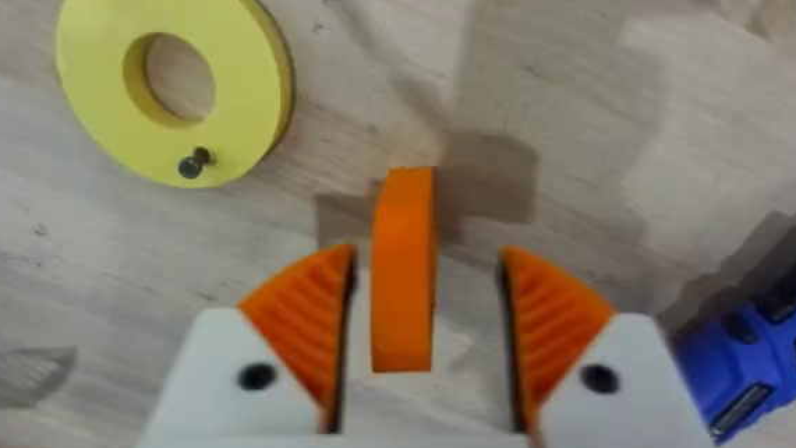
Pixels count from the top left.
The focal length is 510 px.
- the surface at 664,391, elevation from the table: 0.150 m
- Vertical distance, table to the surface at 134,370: 0.000 m
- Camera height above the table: 0.220 m
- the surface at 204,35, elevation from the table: 0.016 m
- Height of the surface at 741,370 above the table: 0.040 m
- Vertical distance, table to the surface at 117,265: 0.000 m
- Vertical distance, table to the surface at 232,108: 0.016 m
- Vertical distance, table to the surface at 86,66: 0.016 m
